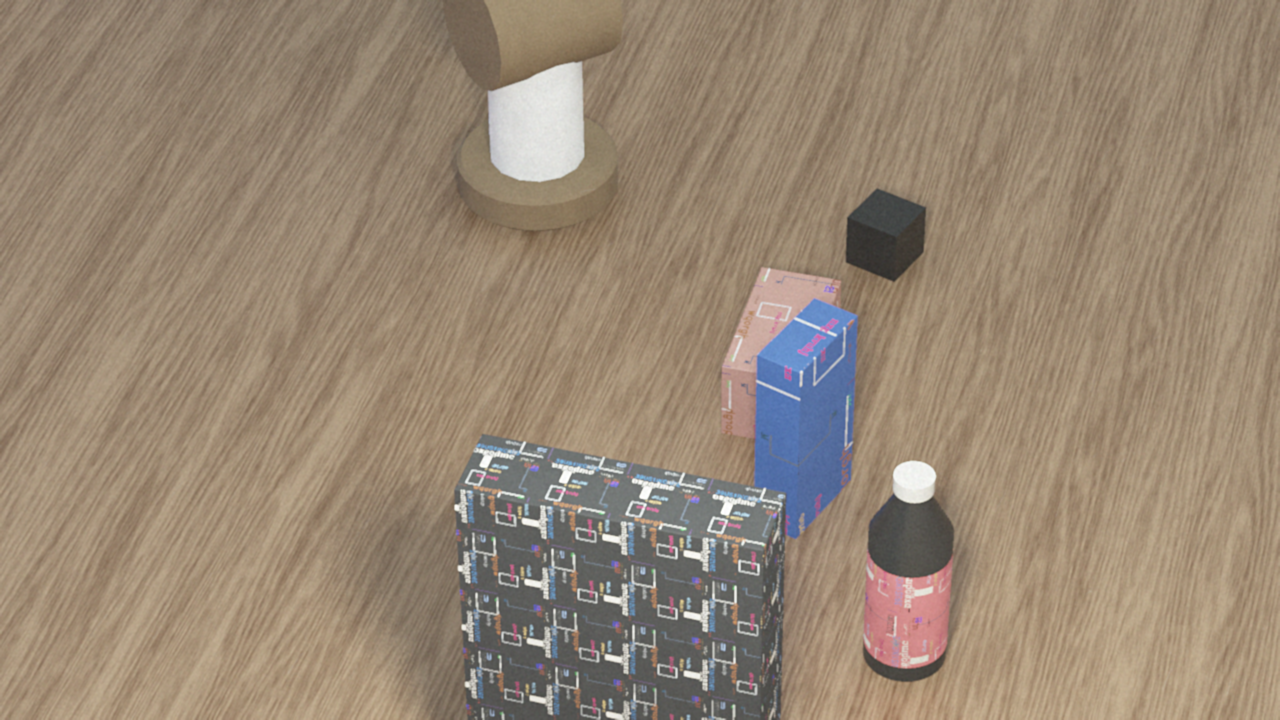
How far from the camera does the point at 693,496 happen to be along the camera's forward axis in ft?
7.437

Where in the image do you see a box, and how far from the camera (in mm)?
(806, 411), 2615 mm

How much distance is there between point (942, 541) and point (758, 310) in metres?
0.366

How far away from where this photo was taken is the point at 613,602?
229.8 centimetres

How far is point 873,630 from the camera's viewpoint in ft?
8.377

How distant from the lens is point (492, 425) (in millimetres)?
2796

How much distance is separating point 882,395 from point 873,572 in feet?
1.078

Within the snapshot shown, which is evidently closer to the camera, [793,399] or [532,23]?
[793,399]

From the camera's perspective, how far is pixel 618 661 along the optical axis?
2.333m

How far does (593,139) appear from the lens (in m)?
3.035

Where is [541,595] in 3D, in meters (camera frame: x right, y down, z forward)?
(-0.066, 0.159, 2.314)

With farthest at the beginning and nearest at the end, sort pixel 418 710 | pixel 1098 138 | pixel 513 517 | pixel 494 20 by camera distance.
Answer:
pixel 1098 138, pixel 494 20, pixel 418 710, pixel 513 517

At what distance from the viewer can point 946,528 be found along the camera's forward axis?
8.202 feet

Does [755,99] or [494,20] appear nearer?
[494,20]

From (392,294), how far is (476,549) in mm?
657

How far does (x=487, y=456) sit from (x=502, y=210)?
71.0 cm

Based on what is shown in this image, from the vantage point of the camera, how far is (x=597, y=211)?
300.4cm

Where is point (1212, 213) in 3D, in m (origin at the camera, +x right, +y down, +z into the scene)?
(0.500, -0.128, 3.004)
